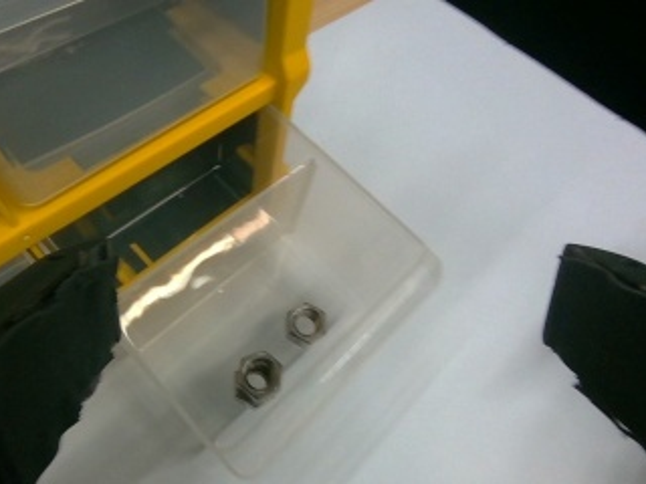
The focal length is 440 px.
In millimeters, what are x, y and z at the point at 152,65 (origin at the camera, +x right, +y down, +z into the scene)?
(-60, -62, 150)

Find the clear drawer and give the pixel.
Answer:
(307, 303)

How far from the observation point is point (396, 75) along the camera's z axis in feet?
1.294

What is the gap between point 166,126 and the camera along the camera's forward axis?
0.168 meters

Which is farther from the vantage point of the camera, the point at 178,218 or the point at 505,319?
the point at 505,319

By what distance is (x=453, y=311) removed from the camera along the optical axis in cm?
29.2

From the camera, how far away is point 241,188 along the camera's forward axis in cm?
27.2

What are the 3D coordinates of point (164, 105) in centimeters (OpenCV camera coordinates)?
(-6.0, -5.2, 16.3)

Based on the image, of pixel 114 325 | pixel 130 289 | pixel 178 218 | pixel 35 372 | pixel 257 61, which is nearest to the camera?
pixel 35 372

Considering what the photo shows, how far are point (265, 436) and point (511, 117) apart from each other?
0.355 m

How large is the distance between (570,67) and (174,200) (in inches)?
17.81

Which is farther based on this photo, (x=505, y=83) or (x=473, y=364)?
(x=505, y=83)

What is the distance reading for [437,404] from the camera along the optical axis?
261 millimetres

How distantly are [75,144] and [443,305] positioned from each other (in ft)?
0.765

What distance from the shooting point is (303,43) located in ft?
0.620

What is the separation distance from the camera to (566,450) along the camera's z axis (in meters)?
0.263

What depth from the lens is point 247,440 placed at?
0.141 m

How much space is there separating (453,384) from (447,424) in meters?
0.024
